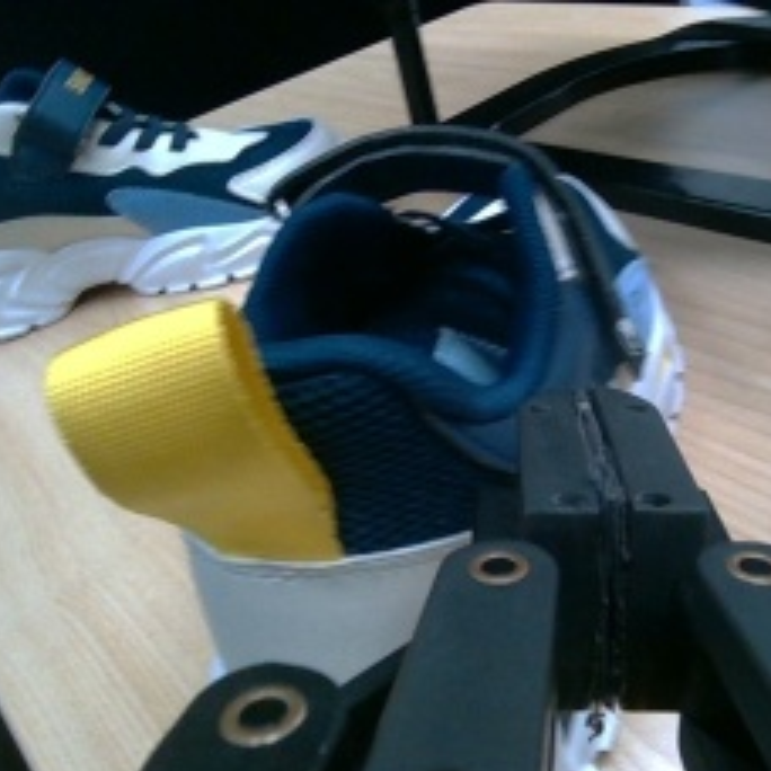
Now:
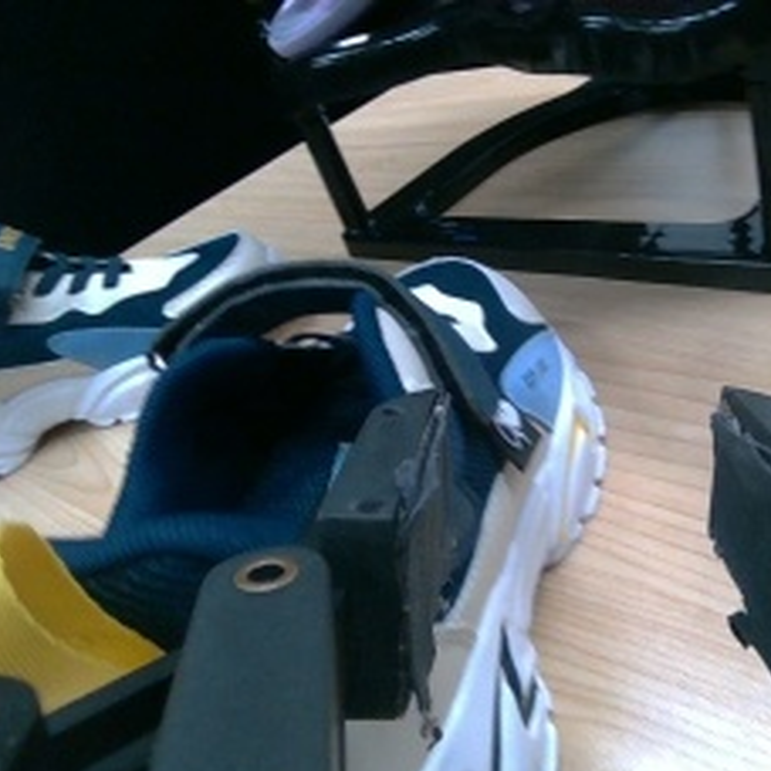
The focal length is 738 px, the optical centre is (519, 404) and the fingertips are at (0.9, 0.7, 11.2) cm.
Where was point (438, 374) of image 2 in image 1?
[582, 263]
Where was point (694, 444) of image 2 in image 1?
out of view
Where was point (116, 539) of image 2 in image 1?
[303, 346]
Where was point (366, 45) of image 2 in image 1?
out of view
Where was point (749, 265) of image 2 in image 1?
out of view
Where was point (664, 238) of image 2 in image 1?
[753, 193]
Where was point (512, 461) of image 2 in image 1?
[627, 367]
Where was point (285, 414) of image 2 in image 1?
[386, 284]
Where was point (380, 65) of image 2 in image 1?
out of view
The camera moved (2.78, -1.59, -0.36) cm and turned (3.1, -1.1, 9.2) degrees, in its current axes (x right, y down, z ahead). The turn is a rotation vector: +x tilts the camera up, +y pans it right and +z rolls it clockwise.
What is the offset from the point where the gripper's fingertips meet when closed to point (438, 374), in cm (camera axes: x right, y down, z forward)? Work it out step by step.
In image 1: (582, 263)
Lens distortion: small
Corrected for the turn = (582, 263) rotated by (-3.1, 1.1, -9.2) degrees = (576, 294)
Disparity in x = 576 - 438 = 138 px
Pixels from centre = 576 - 519 = 57 px
Depth = (focal length × move right - pixels from centre × move ahead) / disparity = (738 × 2.78 - 57 × (-0.36)) / 138 = (2051.64 - (-20.52)) / 138 = 2072.16 / 138 = 15.0 cm
Right of the camera = (x - centre x) × depth / focal length = (438 - 519) × 15.0 / 738 = -1.6 cm
Down from the camera = (y - centre y) × depth / focal length = (374 - 404) × 15.0 / 738 = -0.6 cm
From the fingertips = (right, down, depth) - fingertips = (-1.6, -0.6, 15.0) - (0.9, 0.7, 11.2) = (-2.5, -1.3, 3.8) cm
Between the fingers? no
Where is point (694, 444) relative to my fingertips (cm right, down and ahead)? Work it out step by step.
In image 1: out of view, so can't triangulate
Depth ≈ 22.7 cm
Right of the camera = (x - centre x) × depth / focal length = (694 - 519) × 22.7 / 738 = 5.4 cm
Down from the camera = (y - centre y) × depth / focal length = (444 - 404) × 22.7 / 738 = 1.2 cm
From the fingertips = (right, down, depth) - fingertips = (5.4, 1.2, 22.7) - (0.9, 0.7, 11.2) = (4.5, 0.5, 11.5) cm
Between the fingers? no
